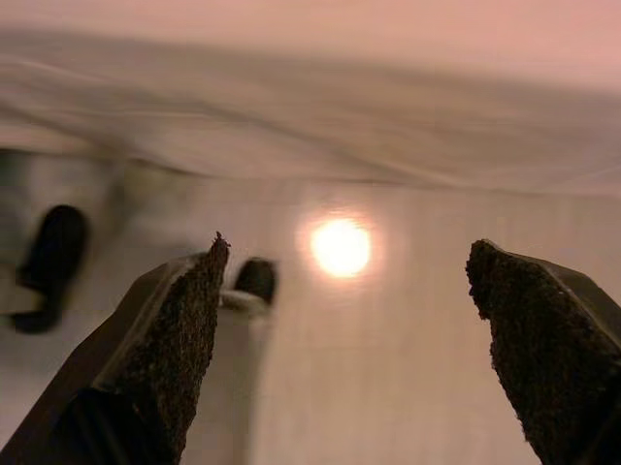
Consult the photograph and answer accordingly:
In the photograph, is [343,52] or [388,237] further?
[388,237]

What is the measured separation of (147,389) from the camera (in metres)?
0.063

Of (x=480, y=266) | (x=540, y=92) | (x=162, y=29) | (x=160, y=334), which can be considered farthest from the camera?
(x=540, y=92)

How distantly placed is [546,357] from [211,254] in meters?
0.076

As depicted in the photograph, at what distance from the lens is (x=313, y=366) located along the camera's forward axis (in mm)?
673

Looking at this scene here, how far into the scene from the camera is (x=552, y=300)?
2.86 inches

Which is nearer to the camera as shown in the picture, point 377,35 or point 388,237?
point 377,35

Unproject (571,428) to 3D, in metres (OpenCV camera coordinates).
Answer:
(0.045, 0.034, 0.066)

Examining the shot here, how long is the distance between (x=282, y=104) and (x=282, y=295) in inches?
17.96

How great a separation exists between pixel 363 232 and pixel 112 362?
62.5 centimetres

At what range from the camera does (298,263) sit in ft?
2.178

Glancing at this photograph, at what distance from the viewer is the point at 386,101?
24.5cm

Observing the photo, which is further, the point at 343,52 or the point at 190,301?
the point at 343,52

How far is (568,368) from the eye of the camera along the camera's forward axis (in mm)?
67

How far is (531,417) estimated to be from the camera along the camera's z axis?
0.078 meters

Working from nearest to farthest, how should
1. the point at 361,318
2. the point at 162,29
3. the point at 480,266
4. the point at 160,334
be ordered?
the point at 160,334 < the point at 480,266 < the point at 162,29 < the point at 361,318

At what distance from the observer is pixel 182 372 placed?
7.8 centimetres

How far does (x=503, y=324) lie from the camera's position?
0.091 metres

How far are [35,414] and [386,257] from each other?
646 millimetres

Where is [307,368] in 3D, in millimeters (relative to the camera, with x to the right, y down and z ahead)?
(-5, 243, 672)

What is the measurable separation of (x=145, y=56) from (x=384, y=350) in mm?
612

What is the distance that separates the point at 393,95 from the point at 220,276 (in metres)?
0.177

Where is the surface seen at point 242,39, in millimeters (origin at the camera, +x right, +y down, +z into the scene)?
(-33, -93, 189)
